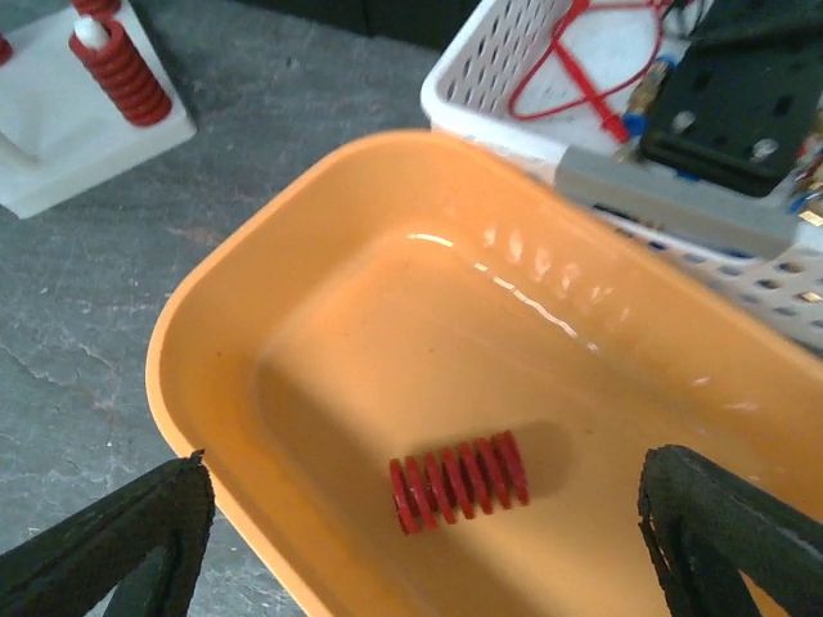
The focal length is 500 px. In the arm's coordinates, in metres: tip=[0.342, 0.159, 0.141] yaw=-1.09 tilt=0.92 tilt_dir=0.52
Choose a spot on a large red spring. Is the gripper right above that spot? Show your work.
Large red spring: at (470, 476)
Spot straight below the gripper: (431, 513)
Offset right in the image ≈ 0.015 m
Offset up in the image ≈ 0.013 m
Image right, in the arm's axes = (cos(yaw), sin(yaw)) = (cos(-1.09), sin(-1.09)) = (0.462, -0.887)
Image up, in the arm's axes = (-sin(yaw), cos(yaw)) = (0.887, 0.462)
Move = offset right × image right + offset up × image up = 0.015 × (0.462, -0.887) + 0.013 × (0.887, 0.462) = (0.018, -0.007) m
Goal = tip + move = (0.342, 0.159) + (0.018, -0.007) = (0.360, 0.152) m
Distance to move = √(0.018² + (-0.007)²) = 0.019 m
Lined up (within 0.02 m)? 0.019 < 0.02, so yes
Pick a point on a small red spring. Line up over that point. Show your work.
Small red spring: at (118, 67)
Spot straight below the gripper: (431, 513)
Offset right in the image ≈ -0.164 m
Offset up in the image ≈ 0.220 m
Image right, in the arm's axes = (cos(yaw), sin(yaw)) = (cos(-1.09), sin(-1.09)) = (0.462, -0.887)
Image up, in the arm's axes = (-sin(yaw), cos(yaw)) = (0.887, 0.462)
Move = offset right × image right + offset up × image up = -0.164 × (0.462, -0.887) + 0.220 × (0.887, 0.462) = (0.119, 0.247) m
Goal = tip + move = (0.342, 0.159) + (0.119, 0.247) = (0.461, 0.406) m
Distance to move = √(0.119² + 0.247²) = 0.274 m
Lined up to begin with (within 0.02 m)? 0.274 ≥ 0.02, so no
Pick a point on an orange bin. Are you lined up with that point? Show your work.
Orange bin: at (416, 302)
Spot straight below the gripper: (431, 513)
Offset right in the image ≈ -0.007 m
Offset up in the image ≈ 0.099 m
Image right, in the arm's axes = (cos(yaw), sin(yaw)) = (cos(-1.09), sin(-1.09)) = (0.462, -0.887)
Image up, in the arm's axes = (-sin(yaw), cos(yaw)) = (0.887, 0.462)
Move = offset right × image right + offset up × image up = -0.007 × (0.462, -0.887) + 0.099 × (0.887, 0.462) = (0.085, 0.052) m
Goal = tip + move = (0.342, 0.159) + (0.085, 0.052) = (0.427, 0.211) m
Distance to move = √(0.085² + 0.052²) = 0.100 m
Lined up (within 0.02 m)? 0.100 ≥ 0.02, so no
